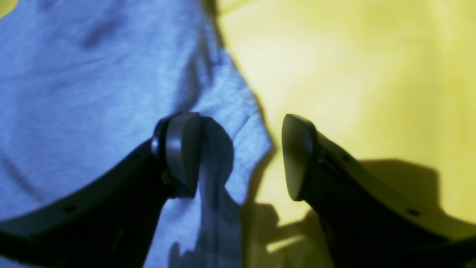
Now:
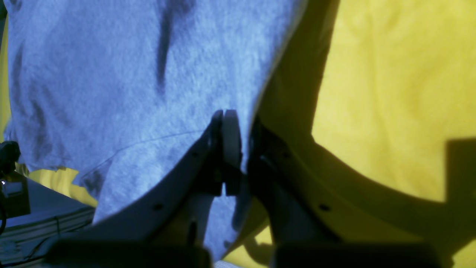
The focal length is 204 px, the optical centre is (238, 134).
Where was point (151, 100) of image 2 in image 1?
out of view
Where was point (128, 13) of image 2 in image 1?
out of view
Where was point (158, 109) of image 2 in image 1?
out of view
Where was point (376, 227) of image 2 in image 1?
on the gripper
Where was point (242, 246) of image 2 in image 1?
out of view
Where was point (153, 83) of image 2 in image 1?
out of view
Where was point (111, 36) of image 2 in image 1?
out of view
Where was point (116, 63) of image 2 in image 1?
out of view
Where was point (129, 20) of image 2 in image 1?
out of view
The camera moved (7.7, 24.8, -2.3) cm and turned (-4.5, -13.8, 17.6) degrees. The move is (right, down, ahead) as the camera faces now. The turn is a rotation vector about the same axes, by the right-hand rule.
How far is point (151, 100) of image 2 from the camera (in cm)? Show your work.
Same point in image 1: out of view, so can't triangulate
Estimated depth ≈ 16.2 cm
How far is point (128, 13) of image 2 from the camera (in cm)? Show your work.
Same point in image 1: out of view, so can't triangulate
Estimated depth ≈ 17.1 cm
